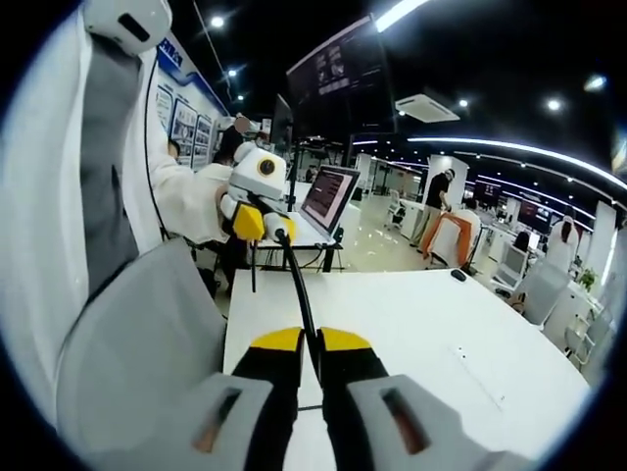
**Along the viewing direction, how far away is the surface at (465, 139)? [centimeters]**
336.0

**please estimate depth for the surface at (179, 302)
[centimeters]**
30.7

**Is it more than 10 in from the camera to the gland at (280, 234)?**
nope

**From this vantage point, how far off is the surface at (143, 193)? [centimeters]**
25.3

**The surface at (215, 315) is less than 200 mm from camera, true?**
nope

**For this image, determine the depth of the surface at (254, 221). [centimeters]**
19.7

